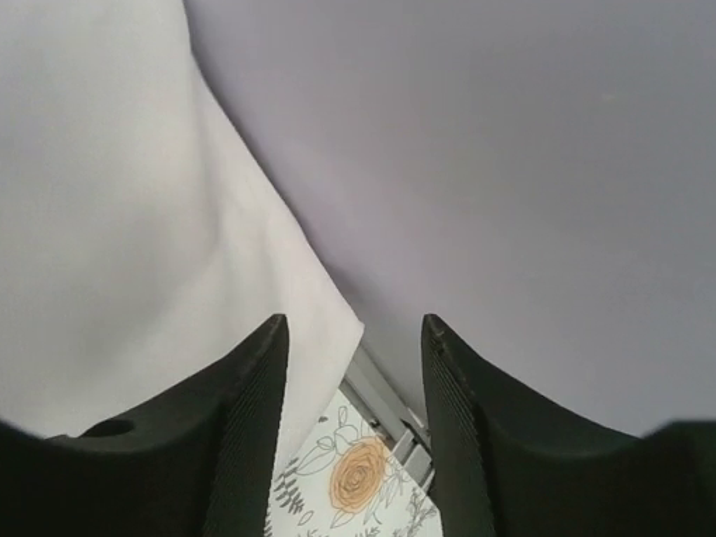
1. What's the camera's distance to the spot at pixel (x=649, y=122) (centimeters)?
11.7 centimeters.
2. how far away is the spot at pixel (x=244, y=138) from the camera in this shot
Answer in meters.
0.223 meters.
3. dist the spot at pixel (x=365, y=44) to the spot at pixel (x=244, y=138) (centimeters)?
8.9 centimeters.
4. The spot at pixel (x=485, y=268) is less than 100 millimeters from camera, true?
No.
